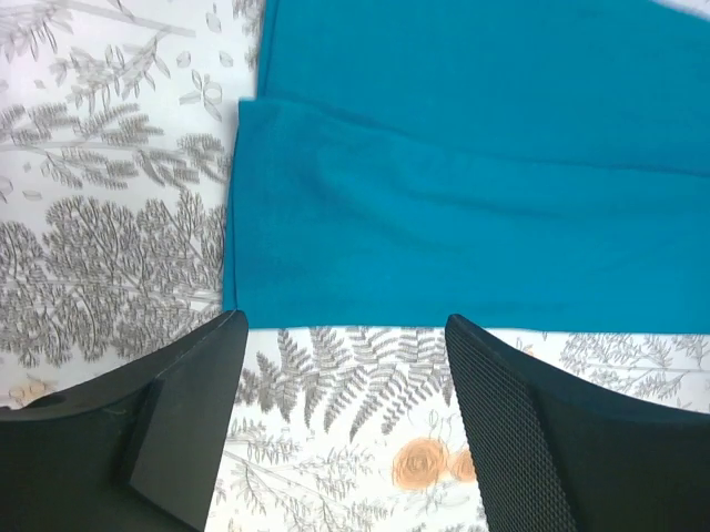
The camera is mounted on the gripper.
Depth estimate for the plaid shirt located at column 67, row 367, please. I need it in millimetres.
The camera can't see the plaid shirt from here.
how far away is the spot at column 621, row 347 from the camera in this shot
I need it in millimetres.
310 mm, roughly.
